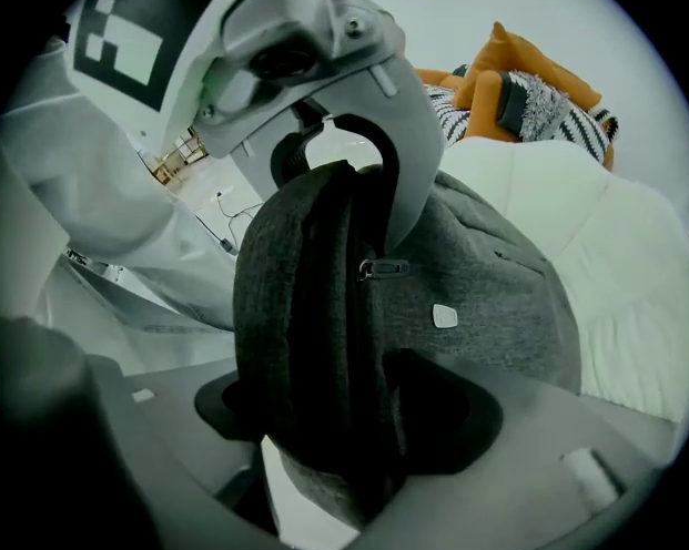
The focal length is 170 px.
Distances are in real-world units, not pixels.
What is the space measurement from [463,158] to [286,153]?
0.431 metres

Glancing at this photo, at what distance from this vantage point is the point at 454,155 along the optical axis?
0.303 metres

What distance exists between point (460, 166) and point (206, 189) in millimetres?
1871

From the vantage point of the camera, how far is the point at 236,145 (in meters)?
0.060

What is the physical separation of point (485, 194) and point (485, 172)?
0.056 m

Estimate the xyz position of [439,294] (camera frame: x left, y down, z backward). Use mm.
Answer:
(-79, 16, -128)

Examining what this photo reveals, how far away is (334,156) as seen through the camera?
1019mm

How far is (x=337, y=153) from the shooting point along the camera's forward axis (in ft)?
3.362

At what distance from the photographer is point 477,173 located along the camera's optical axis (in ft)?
0.895

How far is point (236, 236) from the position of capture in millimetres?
777

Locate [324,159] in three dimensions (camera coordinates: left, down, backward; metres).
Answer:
(0.143, -0.815, -1.029)

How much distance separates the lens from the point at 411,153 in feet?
0.189

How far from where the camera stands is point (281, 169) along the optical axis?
2.98 inches

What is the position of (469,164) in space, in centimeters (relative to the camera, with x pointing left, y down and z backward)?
(-28.2, -24.7, -28.0)

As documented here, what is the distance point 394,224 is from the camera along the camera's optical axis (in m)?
0.091

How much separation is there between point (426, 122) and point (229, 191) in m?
1.458
